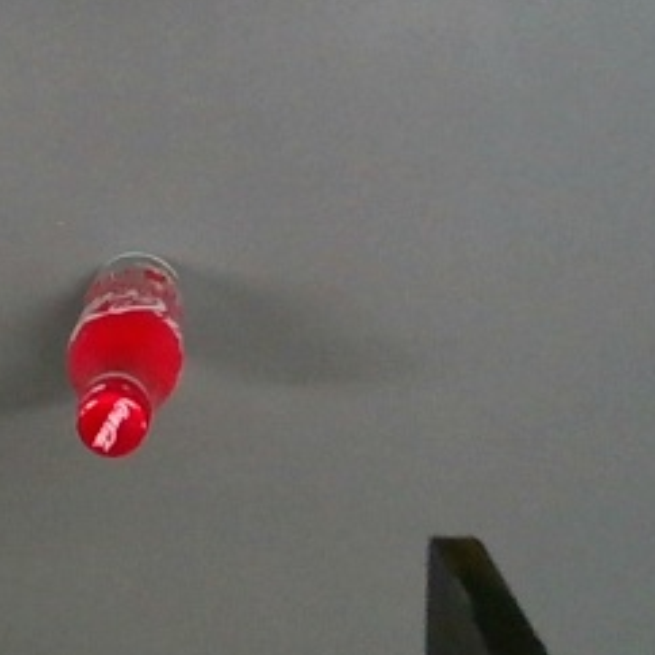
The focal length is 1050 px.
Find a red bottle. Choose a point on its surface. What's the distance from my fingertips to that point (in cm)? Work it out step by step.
Where the fingertips would meet: at (109, 557), depth ≈ 15.5 cm
Red bottle: at (123, 353), depth ≈ 43.5 cm
Forward = object depth - fingertip depth = 43.5 - 15.5 = 28.0 cm
Right of the fingertips ≈ -1.2 cm
Down from the fingertips ≈ 1.1 cm
Straight-line distance = √(forward² + right² + down²) = √(28.0² + (-1.2)² + 1.1²) = 28.0 cm
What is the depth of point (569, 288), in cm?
57.8
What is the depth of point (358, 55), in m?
0.56
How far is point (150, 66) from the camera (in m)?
0.56
